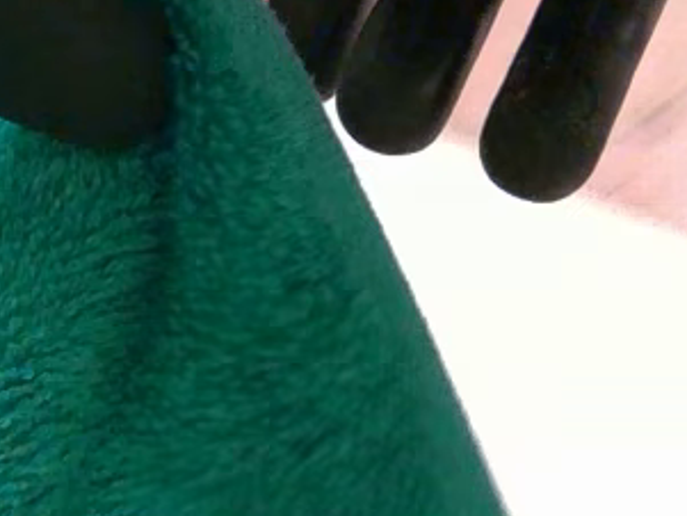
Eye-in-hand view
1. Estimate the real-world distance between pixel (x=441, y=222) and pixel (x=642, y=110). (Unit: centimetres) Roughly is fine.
14 centimeters
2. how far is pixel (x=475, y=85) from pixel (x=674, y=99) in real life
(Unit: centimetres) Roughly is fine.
12 centimeters
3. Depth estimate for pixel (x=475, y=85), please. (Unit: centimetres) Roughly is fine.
58 centimeters
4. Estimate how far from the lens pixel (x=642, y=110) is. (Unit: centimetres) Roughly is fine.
54 centimeters
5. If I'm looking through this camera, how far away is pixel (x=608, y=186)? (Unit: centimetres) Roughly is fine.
56 centimeters
